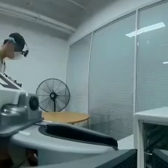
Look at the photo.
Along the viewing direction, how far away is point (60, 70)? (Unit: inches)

I'd estimate 130in.

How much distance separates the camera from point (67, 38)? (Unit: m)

That's 3.49m.

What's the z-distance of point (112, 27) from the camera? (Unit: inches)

Its depth is about 73in.

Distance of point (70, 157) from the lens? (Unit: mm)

About 94mm.

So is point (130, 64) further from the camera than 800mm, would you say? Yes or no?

yes

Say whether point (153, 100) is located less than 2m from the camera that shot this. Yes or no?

yes

